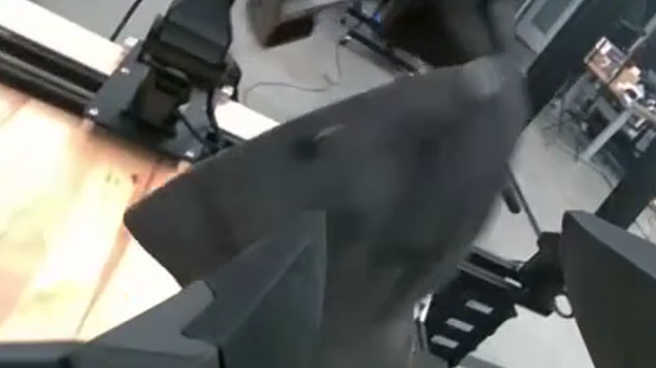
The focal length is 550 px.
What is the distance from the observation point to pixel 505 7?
24.2cm

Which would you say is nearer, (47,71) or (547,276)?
(47,71)

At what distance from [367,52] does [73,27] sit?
12.263ft

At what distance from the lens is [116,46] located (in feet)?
2.53

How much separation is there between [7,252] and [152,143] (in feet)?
0.64

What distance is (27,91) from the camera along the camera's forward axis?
0.62 metres

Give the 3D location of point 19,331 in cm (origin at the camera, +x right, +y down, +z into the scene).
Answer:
(-22.1, 10.6, 43.3)

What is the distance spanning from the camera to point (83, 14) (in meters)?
2.47

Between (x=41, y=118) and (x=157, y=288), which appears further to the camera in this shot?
(x=41, y=118)

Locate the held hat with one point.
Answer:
[362, 175]

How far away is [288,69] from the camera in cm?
330.1

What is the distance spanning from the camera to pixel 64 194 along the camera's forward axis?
0.55m

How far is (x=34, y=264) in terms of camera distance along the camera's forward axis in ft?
1.57

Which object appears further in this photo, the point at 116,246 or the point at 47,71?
the point at 47,71

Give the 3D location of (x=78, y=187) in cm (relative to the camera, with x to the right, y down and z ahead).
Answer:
(-24.0, 0.2, 56.4)

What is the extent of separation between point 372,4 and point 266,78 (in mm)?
2881

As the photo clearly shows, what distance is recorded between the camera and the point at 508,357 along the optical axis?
2349 millimetres

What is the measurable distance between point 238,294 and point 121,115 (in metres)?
0.61
